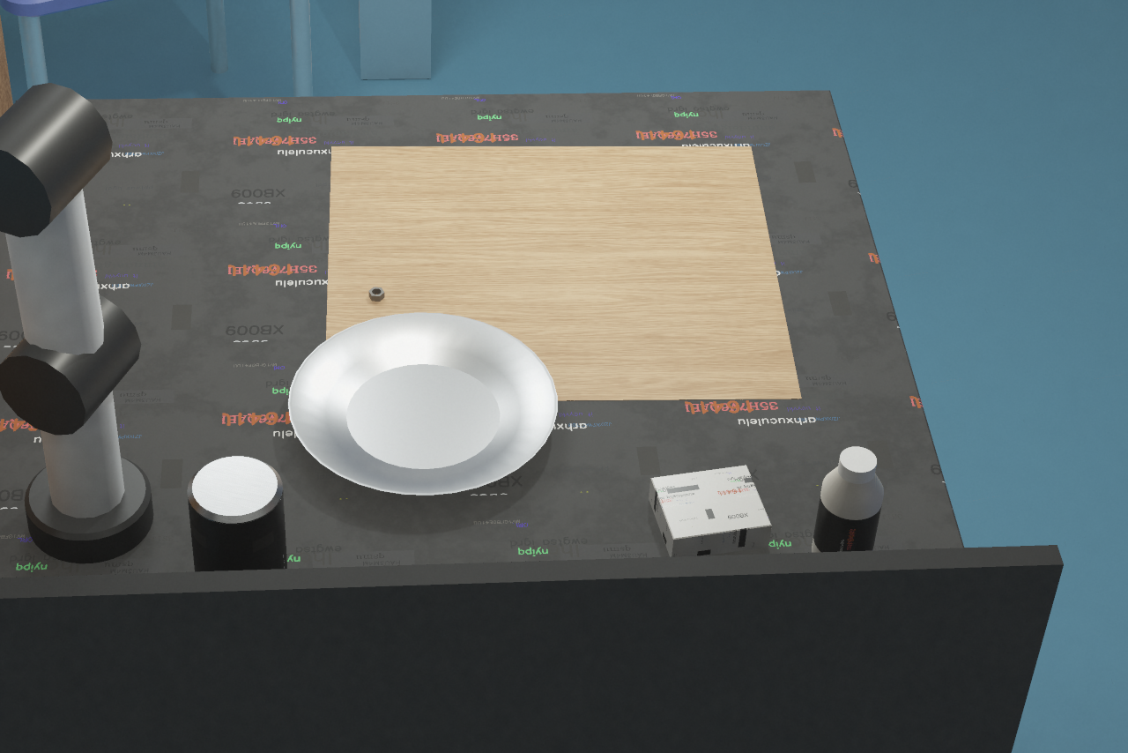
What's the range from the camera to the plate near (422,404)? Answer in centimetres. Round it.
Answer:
Close to 200 cm.
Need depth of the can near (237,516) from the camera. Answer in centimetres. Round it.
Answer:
That's 174 cm.
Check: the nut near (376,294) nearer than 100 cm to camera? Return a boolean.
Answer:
false
